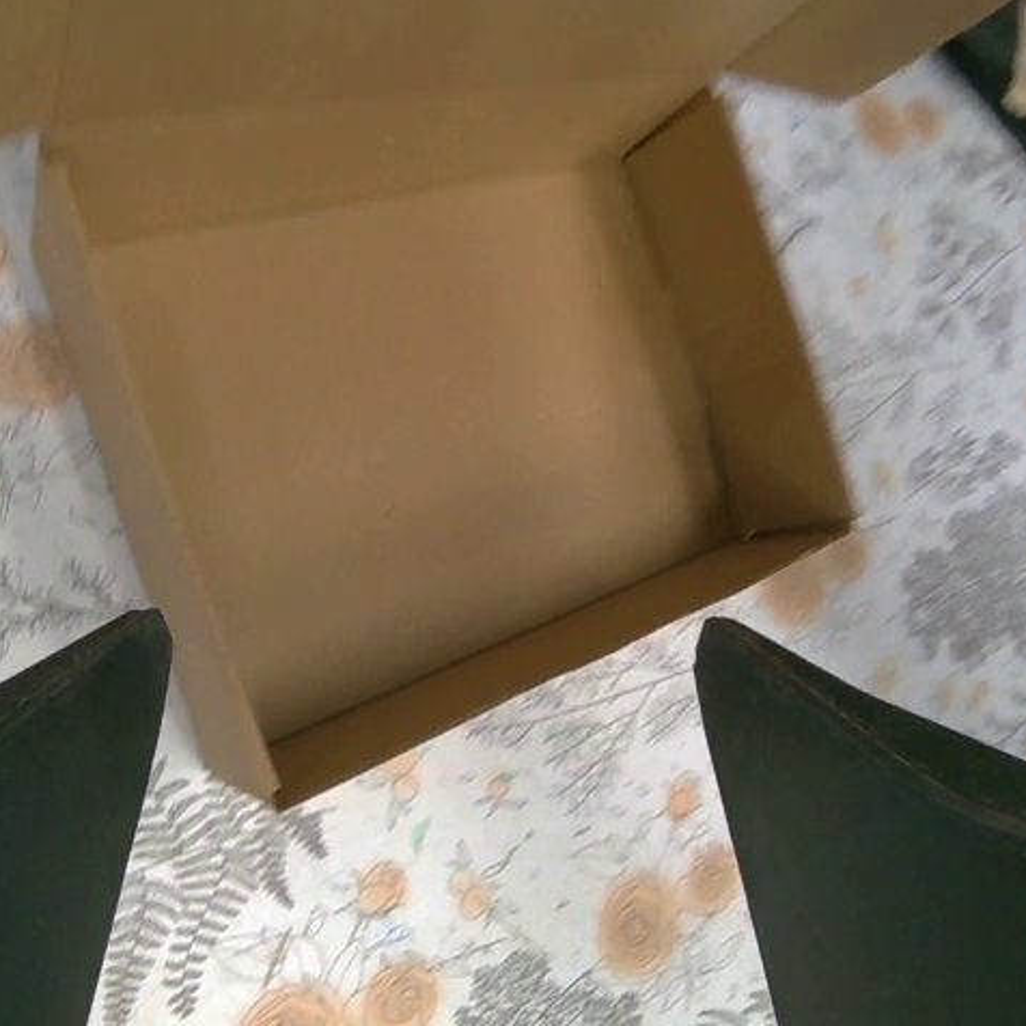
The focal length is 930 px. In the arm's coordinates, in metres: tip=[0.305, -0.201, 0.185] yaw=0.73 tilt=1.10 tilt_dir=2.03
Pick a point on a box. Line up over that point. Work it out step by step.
Box: at (404, 255)
Spot straight below the gripper: (191, 652)
Error right in the picture ≈ 0.073 m
Error up in the picture ≈ 0.153 m
Picture right, in the arm's axes = (cos(yaw), sin(yaw)) = (cos(0.73), sin(0.73)) = (0.745, 0.667)
Picture up, in the arm's axes = (-sin(yaw), cos(yaw)) = (-0.667, 0.745)
Move = error right × picture right + error up × picture up = 0.073 × (0.745, 0.667) + 0.153 × (-0.667, 0.745) = (-0.048, 0.163) m
Goal = tip + move = (0.305, -0.201) + (-0.048, 0.163) = (0.257, -0.038) m
Length of the move = √((-0.048)² + 0.163²) = 0.170 m
Lined up before moving (within 0.02 m)? 0.170 ≥ 0.02, so no
